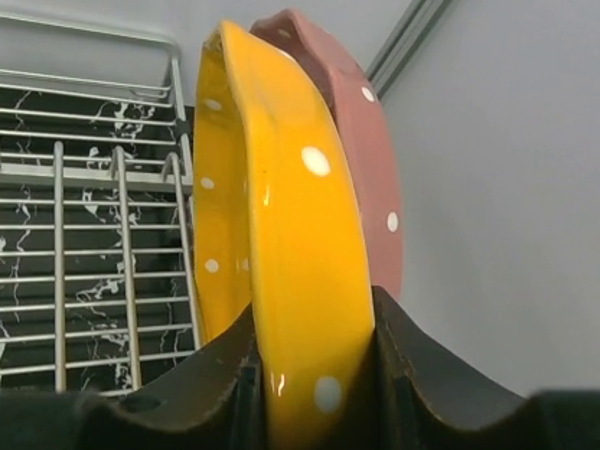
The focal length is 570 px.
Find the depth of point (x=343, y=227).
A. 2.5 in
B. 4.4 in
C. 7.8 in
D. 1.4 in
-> B.
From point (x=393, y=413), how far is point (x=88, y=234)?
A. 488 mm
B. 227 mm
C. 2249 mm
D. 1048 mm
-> A.
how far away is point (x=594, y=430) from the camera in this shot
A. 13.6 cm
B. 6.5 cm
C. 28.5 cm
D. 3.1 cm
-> D.
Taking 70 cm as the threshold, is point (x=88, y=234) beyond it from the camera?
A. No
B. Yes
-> A.
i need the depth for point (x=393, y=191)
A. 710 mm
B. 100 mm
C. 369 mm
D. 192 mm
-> D.
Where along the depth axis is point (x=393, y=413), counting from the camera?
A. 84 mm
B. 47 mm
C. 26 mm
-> A.
